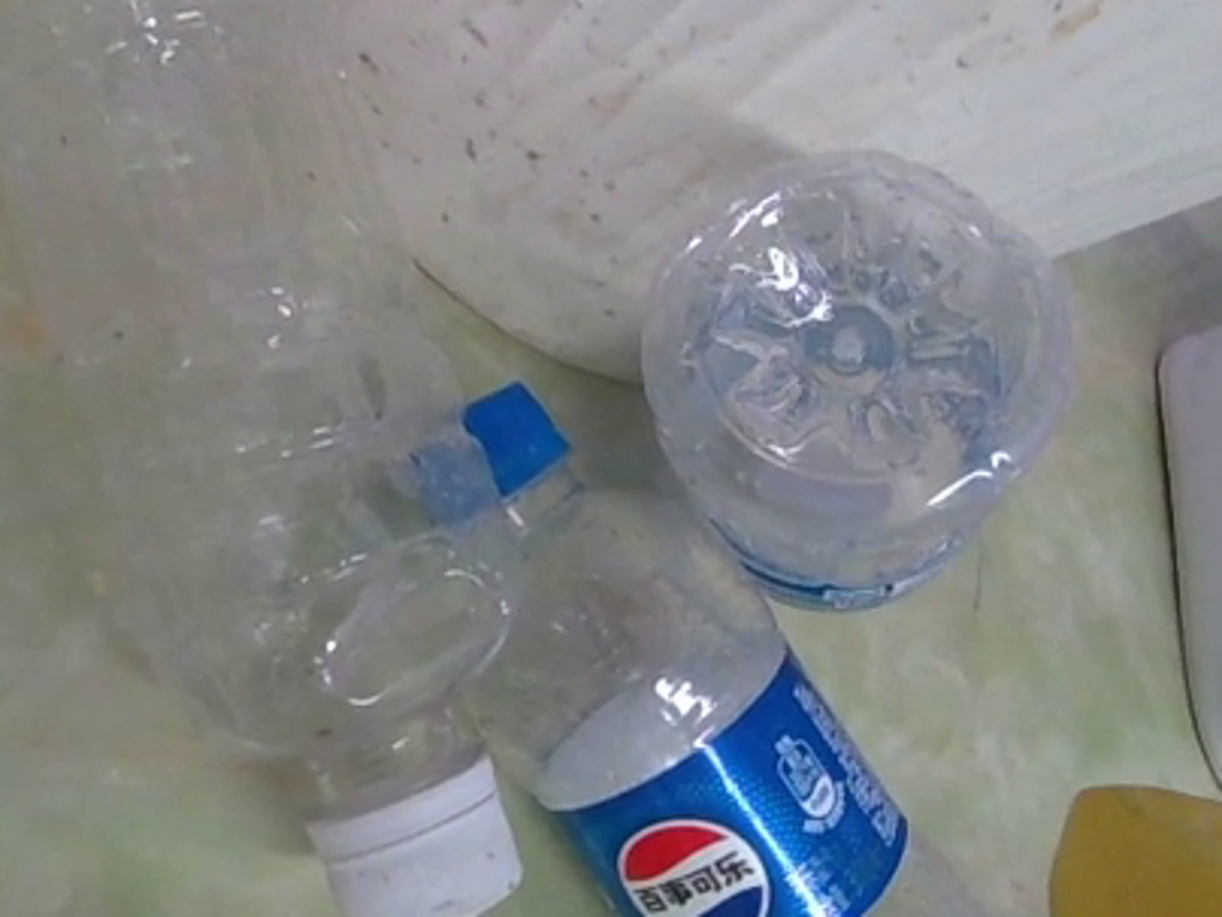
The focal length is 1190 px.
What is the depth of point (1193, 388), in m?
0.498
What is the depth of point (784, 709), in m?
0.214
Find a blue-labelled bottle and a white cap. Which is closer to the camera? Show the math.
Blue-labelled bottle: at (645, 697), depth ≈ 20.7 cm
White cap: at (424, 864), depth ≈ 17.9 cm
Depths: 17.9 < 20.7
Closer to the camera: white cap
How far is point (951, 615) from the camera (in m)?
0.360
